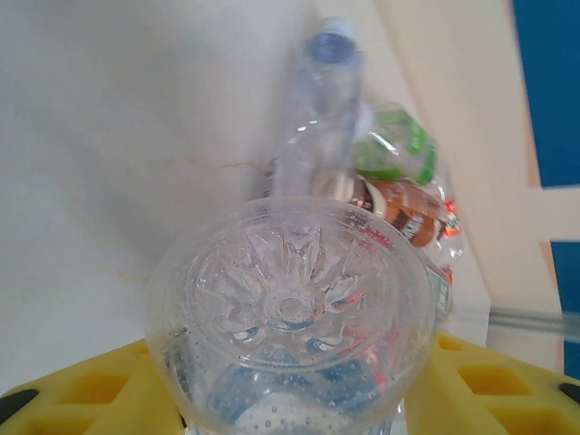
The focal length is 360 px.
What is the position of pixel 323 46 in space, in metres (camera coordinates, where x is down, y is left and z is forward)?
(-0.123, -0.023, 0.255)

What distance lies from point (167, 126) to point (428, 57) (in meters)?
0.370

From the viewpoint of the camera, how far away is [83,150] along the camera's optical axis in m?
0.163

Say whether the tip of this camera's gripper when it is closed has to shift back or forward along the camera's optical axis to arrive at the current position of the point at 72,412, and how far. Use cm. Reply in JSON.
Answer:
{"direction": "back", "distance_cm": 3.5}

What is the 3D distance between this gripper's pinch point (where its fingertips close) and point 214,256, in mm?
33

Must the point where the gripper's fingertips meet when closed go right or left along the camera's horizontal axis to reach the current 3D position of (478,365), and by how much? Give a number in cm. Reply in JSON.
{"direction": "right", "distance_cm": 3.6}

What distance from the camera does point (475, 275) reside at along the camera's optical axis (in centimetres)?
69.0

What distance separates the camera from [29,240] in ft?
0.478

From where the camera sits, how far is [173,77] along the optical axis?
0.201m

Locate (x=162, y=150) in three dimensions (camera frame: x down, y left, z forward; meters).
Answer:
(-0.036, 0.070, 0.194)

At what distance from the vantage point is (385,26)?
42.2cm

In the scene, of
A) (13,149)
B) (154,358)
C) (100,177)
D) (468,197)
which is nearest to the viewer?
(154,358)

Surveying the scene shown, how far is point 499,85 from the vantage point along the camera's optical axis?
1.416ft

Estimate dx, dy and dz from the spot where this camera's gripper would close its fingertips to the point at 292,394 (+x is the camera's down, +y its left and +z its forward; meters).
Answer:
(-0.002, 0.001, -0.028)

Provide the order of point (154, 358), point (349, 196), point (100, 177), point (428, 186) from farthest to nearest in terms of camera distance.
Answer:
point (428, 186) → point (349, 196) → point (100, 177) → point (154, 358)

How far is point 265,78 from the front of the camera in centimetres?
25.9

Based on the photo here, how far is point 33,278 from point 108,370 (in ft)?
0.338

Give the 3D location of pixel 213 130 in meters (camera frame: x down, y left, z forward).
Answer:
(-0.054, 0.048, 0.221)

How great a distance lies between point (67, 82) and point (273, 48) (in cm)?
15.4

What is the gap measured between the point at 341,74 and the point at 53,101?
176 millimetres

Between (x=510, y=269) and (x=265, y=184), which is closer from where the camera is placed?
(x=265, y=184)

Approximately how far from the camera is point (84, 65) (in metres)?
0.165

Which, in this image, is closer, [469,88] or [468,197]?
[469,88]

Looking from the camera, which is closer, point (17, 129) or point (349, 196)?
point (17, 129)

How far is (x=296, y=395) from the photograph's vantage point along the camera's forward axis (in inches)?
2.57

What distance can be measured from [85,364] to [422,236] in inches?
12.71

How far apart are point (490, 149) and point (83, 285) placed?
20.72 inches
